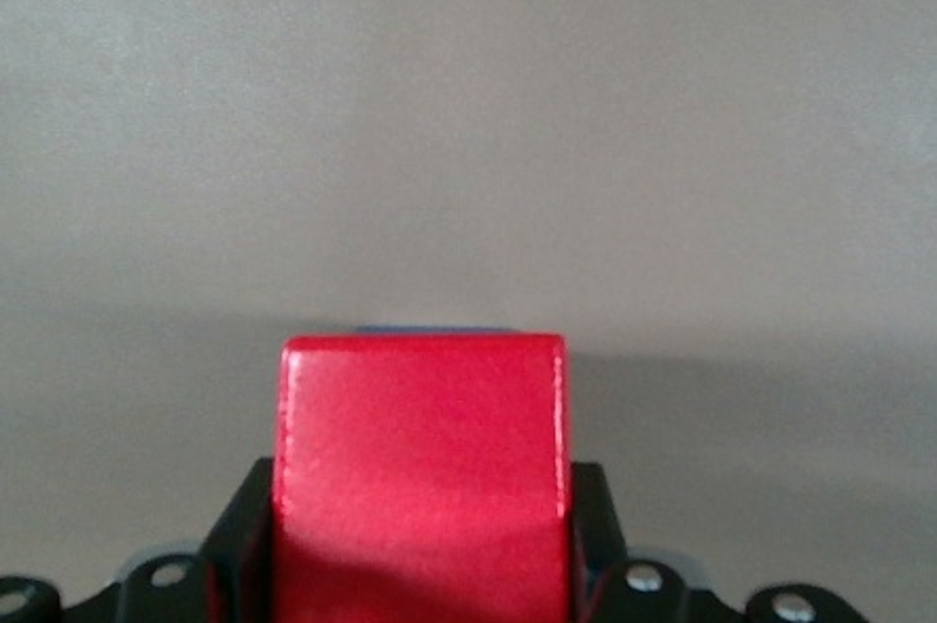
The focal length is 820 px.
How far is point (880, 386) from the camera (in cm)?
24.9
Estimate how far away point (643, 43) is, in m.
0.250
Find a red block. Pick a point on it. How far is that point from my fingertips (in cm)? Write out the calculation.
Where the fingertips would meet: pixel (434, 507), depth ≈ 16.4 cm
Red block: pixel (422, 484), depth ≈ 13.4 cm
Forward = object depth - fingertip depth = 13.4 - 16.4 = -3.0 cm
Right of the fingertips ≈ 0.0 cm
Down from the fingertips ≈ -1.5 cm
Distance = sqrt(forward^2 + right^2 + down^2) = sqrt((-3.0)^2 + 0.0^2 + (-1.5)^2) = 3.4 cm
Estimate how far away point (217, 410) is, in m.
0.254
